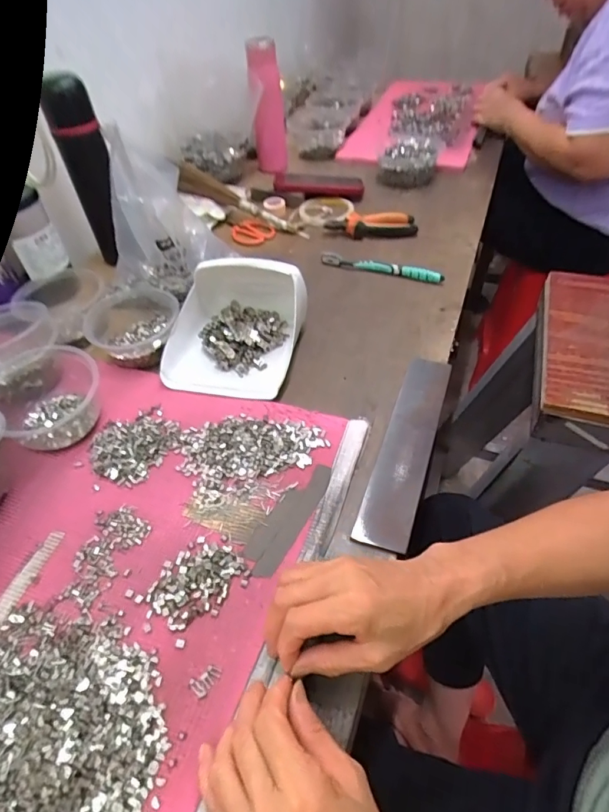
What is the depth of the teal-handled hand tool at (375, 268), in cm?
69.7
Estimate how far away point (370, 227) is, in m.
0.77
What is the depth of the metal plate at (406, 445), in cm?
48.2
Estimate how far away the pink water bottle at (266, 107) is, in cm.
90.4
